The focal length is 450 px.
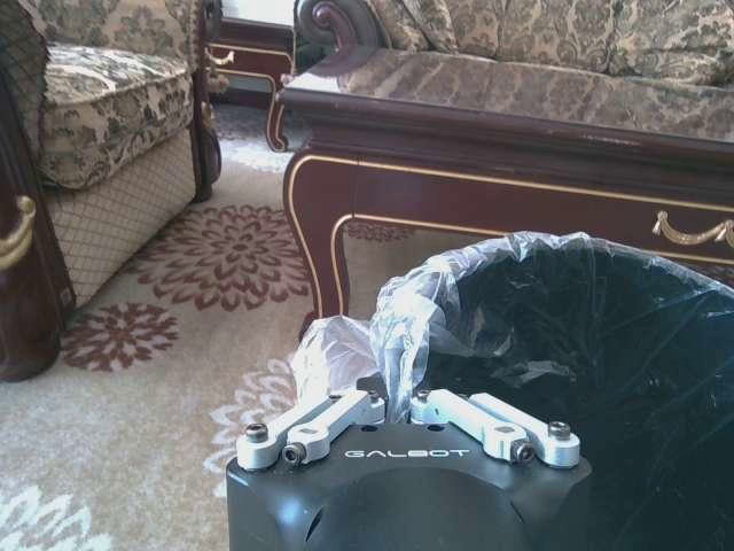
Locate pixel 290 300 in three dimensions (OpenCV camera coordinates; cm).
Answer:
(-17.7, 4.0, 103.3)

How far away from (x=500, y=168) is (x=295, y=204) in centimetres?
32.5

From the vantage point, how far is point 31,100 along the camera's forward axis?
2.169ft

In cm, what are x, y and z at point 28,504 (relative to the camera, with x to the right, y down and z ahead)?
(-44.7, 29.1, 59.0)

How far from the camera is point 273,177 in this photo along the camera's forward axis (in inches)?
65.51

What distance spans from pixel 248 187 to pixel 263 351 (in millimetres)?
840

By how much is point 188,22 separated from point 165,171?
1.231ft

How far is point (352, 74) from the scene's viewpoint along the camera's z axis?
79.1 centimetres

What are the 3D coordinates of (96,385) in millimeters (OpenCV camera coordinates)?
(-465, 176, 768)

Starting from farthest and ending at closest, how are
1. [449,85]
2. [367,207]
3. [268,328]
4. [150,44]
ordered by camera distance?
[150,44], [268,328], [449,85], [367,207]

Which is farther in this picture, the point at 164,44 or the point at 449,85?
the point at 164,44

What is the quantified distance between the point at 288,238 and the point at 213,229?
213 mm

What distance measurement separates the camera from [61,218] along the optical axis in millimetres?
770

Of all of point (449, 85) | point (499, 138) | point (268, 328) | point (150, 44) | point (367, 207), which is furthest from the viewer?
point (150, 44)

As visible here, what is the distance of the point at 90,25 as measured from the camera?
110.2cm

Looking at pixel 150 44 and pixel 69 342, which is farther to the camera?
pixel 150 44

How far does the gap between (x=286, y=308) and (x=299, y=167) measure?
397mm

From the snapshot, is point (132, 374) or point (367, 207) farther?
point (132, 374)

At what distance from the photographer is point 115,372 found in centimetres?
79.5

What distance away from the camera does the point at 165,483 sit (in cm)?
63.6

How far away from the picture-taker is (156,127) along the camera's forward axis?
954 mm

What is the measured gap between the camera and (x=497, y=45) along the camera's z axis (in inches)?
79.94

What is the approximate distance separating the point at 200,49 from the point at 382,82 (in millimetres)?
682
